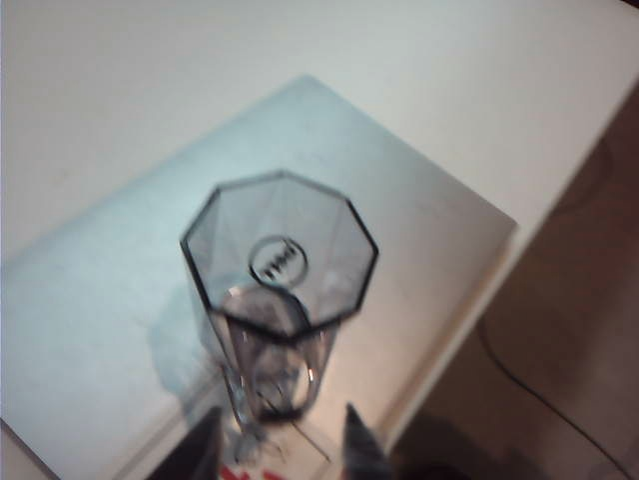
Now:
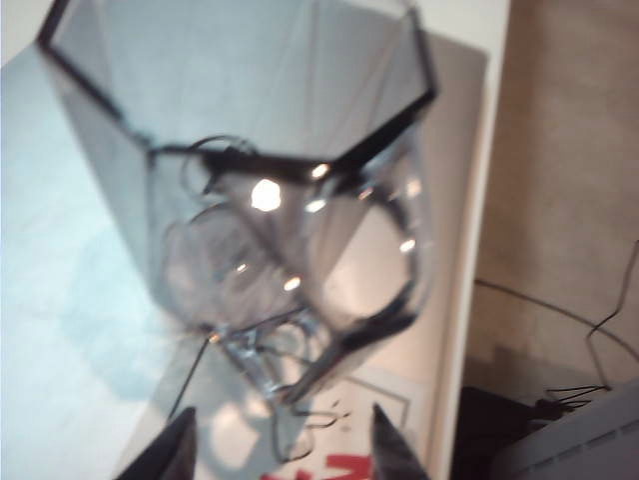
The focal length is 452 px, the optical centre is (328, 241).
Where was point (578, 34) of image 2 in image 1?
out of view
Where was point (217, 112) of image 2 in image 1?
[287, 217]
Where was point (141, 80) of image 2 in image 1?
[247, 182]
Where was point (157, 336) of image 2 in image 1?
[195, 359]
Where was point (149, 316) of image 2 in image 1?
[195, 344]
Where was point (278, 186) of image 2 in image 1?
[254, 337]
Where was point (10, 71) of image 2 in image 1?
[171, 155]
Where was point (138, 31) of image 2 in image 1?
[258, 144]
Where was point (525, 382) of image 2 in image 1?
out of view
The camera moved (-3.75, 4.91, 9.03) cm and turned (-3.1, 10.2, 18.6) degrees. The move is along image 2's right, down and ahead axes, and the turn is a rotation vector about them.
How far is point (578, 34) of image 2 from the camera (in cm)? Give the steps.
Same point in image 1: out of view, so can't triangulate
Depth: about 182.2 cm
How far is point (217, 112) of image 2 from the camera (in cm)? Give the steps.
Same point in image 1: (287, 217)
Lens distortion: small
Without the rotation = (287, 217) rotated by (3.1, -10.2, -18.6) degrees = (195, 220)
Disparity in y = 220 - 112 = 108 px
Pixels from centre = 220 - 241 = -21 px
Depth = (focal length * move down - pixels from centre * move ahead) / disparity = (452 * 4.91 - (-21) * 9.03) / 108 = (2219.32 - (-189.63)) / 108 = 2408.95 / 108 = 22.3 cm
